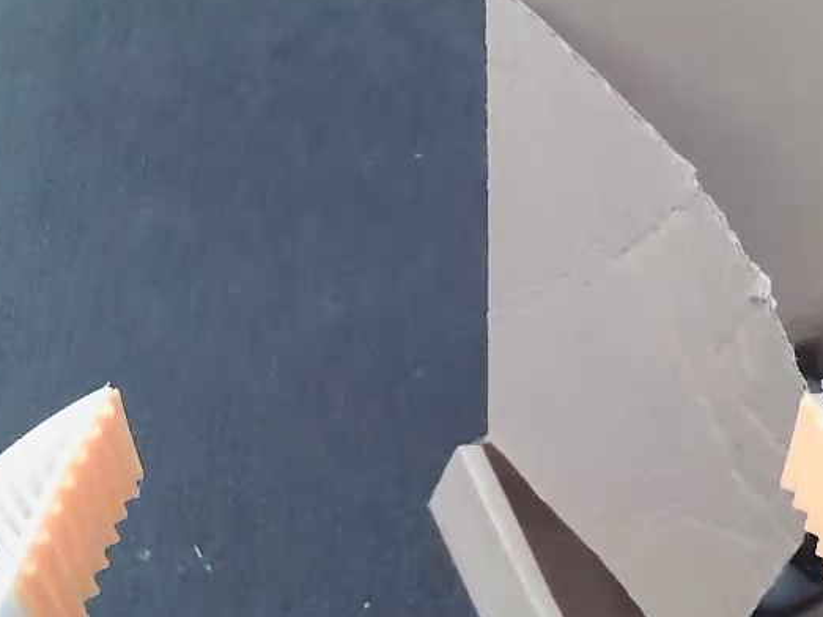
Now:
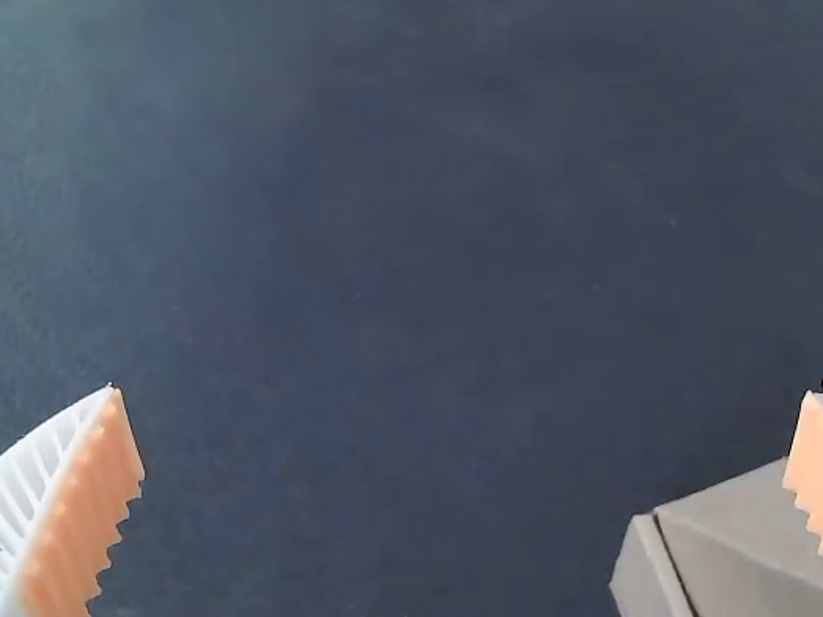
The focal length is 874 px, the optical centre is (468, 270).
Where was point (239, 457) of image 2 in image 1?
[2, 359]
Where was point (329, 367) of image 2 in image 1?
[98, 244]
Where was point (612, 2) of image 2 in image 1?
out of view
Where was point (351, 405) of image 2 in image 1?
[122, 290]
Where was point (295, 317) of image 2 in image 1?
[62, 184]
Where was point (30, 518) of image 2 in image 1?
on the gripper
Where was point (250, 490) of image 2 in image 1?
[15, 399]
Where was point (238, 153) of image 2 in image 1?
out of view
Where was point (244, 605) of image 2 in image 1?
hidden
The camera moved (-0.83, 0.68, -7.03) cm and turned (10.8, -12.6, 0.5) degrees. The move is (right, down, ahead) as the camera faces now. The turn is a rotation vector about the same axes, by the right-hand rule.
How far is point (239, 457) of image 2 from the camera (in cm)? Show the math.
Same point in image 1: (2, 359)
Lens distortion: too large to triangulate
Estimated depth ~ 38.1 cm
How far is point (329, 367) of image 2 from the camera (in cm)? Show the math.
Same point in image 1: (98, 244)
Lens distortion: too large to triangulate
Estimated depth ~ 40.9 cm
